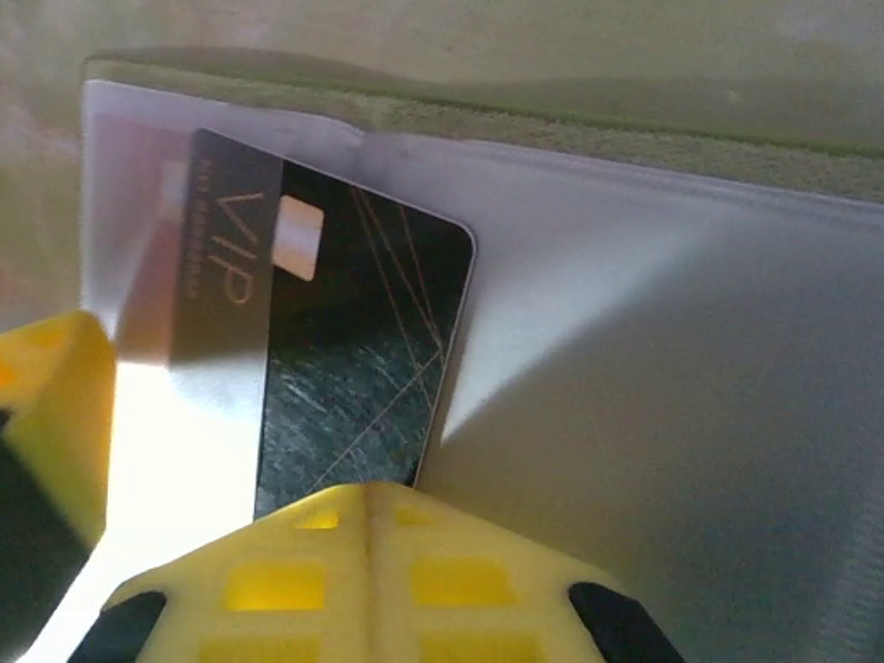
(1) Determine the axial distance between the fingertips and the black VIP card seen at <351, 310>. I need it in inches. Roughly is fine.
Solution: For the fingertips to be even with the black VIP card seen at <351, 310>, the arm must advance 1 inch.
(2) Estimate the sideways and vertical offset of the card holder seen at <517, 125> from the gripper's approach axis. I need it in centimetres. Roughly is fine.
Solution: In the gripper's frame, pointing the fingers straight at the card holder seen at <517, 125> calls for a shift of 2 centimetres right and 5 centimetres up.
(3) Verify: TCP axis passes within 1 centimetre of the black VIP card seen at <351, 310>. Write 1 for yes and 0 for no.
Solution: 0
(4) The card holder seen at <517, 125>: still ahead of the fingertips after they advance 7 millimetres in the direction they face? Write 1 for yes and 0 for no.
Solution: 1
